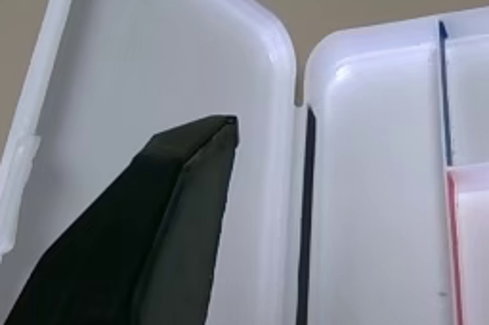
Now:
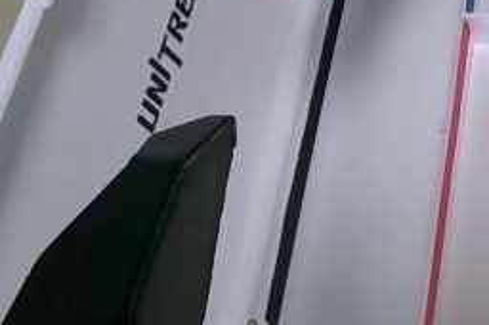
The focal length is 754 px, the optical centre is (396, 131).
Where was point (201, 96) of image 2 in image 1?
hidden
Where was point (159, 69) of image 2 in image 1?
hidden
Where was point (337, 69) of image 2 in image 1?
[318, 243]
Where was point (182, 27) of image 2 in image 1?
hidden
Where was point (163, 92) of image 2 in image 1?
hidden
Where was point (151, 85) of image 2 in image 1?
hidden
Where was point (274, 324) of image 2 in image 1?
out of view
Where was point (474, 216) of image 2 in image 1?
out of view
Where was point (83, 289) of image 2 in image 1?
on the gripper
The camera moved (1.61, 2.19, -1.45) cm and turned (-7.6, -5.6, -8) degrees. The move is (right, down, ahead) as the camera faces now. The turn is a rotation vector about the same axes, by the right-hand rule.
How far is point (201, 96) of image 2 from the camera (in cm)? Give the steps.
Match in image 1: hidden, so can't triangulate
Depth ~ 21.7 cm
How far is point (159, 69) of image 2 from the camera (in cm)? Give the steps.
Match in image 1: hidden, so can't triangulate
Depth ~ 20.7 cm
